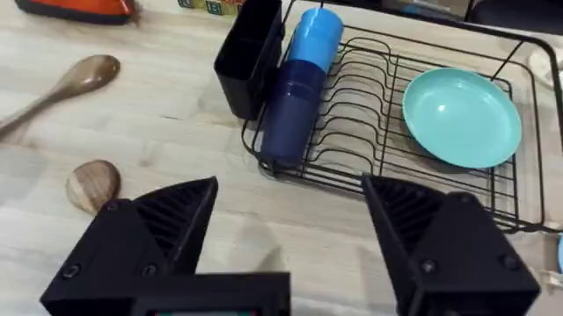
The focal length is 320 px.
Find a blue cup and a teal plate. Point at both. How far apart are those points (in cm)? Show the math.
Blue cup: pixel (319, 30), depth ~ 48.2 cm
Teal plate: pixel (460, 113), depth ~ 50.8 cm
Offset across the image ~ 25.6 cm
Depth offset = 50.8 - 48.2 = 2.6 cm
Distance = sqrt(offset across the image**2 + depth offset**2) = sqrt(25.6**2 + 2.6**2) = 25.7 cm
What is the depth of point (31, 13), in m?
0.610
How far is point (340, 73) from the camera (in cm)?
56.0
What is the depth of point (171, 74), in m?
0.553
